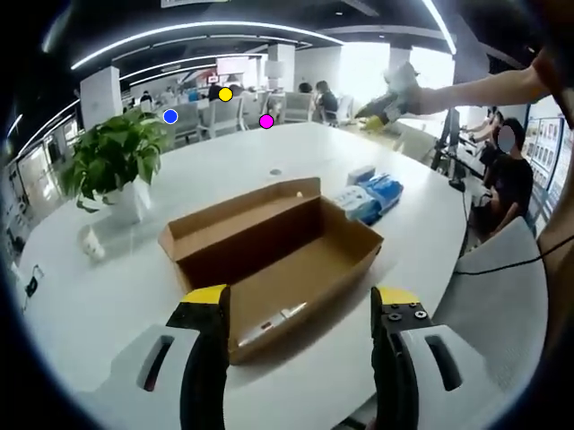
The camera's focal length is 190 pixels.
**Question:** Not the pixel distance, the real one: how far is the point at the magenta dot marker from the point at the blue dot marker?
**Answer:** about 5.5 feet

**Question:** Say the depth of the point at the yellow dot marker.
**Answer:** about 6.3 feet

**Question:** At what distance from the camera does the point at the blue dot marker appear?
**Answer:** about 7.8 feet

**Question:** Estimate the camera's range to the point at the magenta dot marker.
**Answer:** about 8.7 feet

